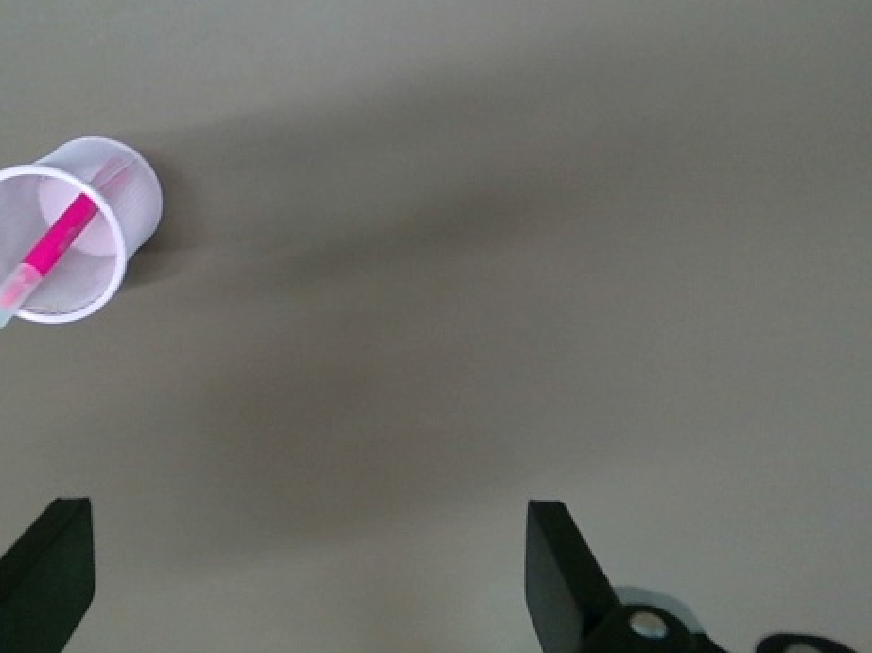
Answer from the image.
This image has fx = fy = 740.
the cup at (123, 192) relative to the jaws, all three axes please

left 0.125 metres; up 0.066 metres; forward 0.263 metres

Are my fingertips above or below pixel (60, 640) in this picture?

above

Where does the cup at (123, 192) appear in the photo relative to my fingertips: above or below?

above

